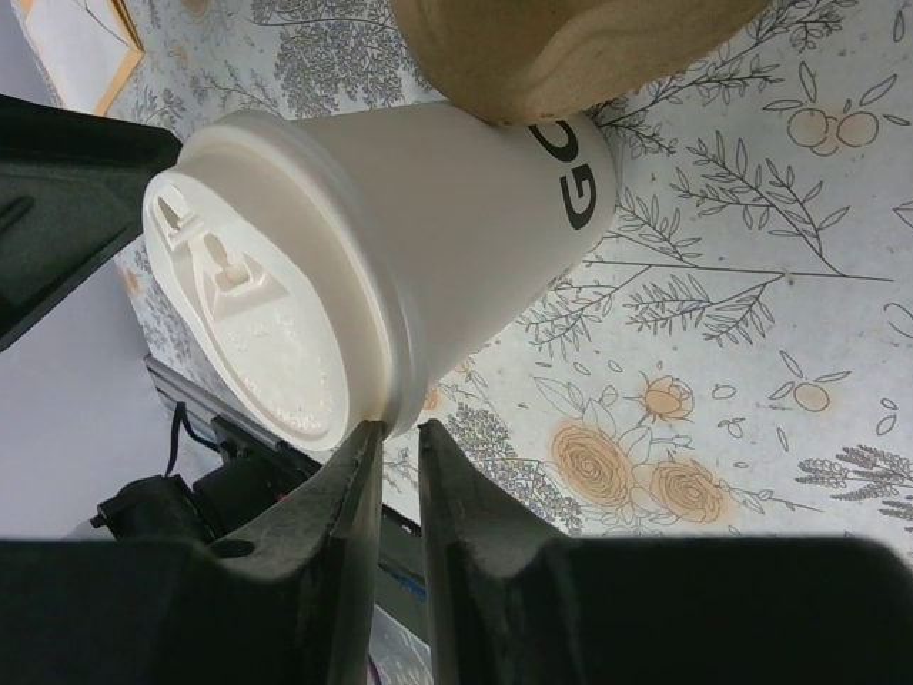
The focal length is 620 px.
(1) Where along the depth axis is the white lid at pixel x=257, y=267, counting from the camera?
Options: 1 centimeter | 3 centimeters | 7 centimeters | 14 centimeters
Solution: 14 centimeters
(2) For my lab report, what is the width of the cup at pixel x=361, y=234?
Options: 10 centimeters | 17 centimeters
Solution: 10 centimeters
